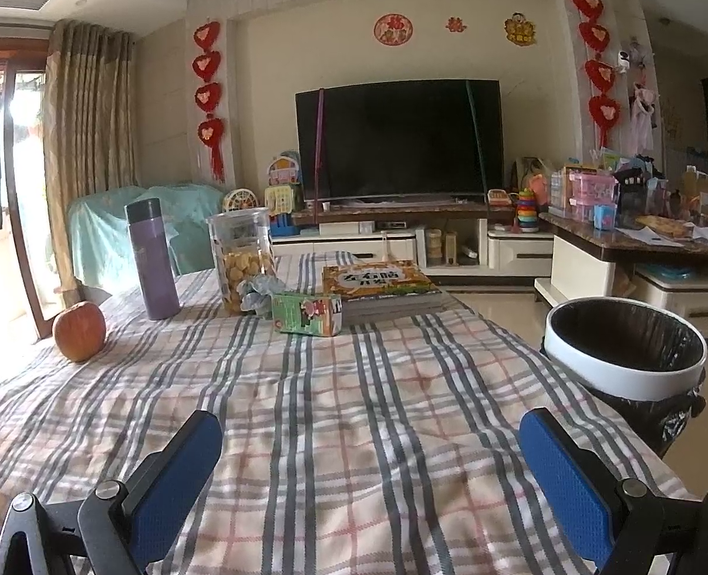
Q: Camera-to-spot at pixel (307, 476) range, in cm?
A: 22.5 centimetres or so.
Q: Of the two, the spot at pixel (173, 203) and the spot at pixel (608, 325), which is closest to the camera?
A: It's the spot at pixel (608, 325).
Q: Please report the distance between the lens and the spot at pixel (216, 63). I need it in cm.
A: The camera is 206.9 centimetres from the spot at pixel (216, 63).
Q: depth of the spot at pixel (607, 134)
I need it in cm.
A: Around 170.4 centimetres.
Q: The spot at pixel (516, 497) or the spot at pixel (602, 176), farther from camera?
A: The spot at pixel (602, 176) is the farther one.
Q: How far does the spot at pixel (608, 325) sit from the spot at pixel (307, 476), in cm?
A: I get 41.8 centimetres.
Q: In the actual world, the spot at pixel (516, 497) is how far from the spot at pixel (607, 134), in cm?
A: Around 239.4 centimetres.
